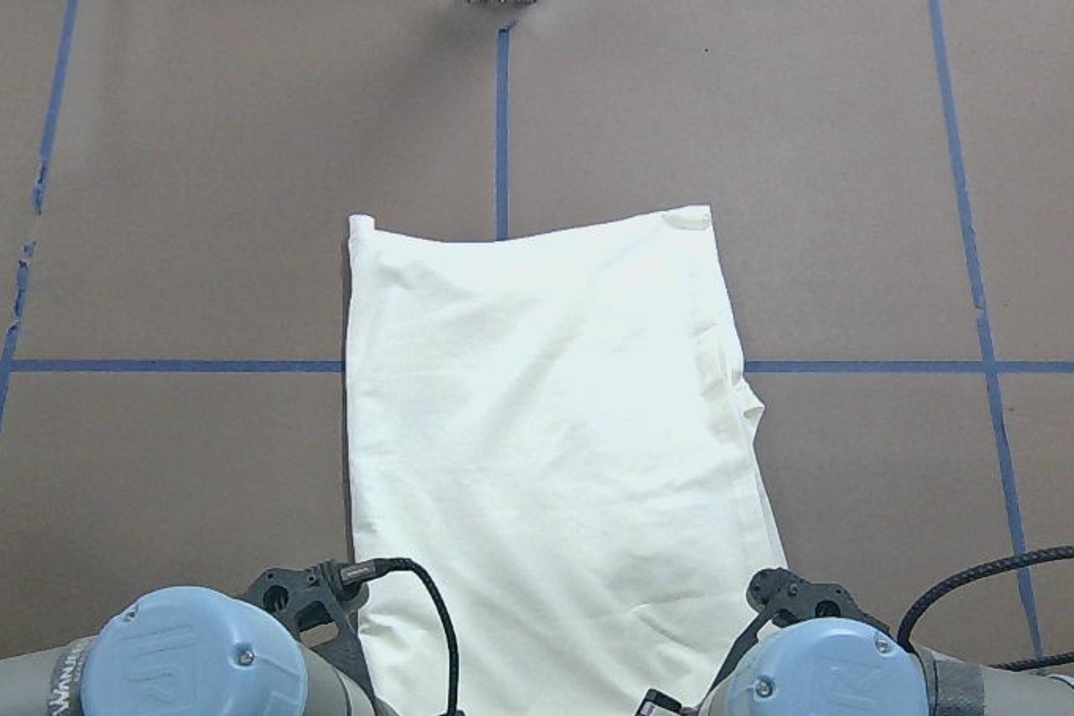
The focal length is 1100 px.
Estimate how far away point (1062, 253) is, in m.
0.940
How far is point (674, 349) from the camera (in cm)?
89.6
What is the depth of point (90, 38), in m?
1.012
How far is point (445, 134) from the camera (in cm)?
98.1
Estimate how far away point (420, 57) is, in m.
1.010
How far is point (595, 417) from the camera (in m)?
0.876
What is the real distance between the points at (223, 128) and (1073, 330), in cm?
75.0
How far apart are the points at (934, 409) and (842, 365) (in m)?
0.081
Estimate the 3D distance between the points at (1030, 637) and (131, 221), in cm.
79.9
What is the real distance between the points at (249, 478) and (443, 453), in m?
0.153
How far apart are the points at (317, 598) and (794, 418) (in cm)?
45.2
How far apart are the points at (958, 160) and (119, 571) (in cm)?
78.9
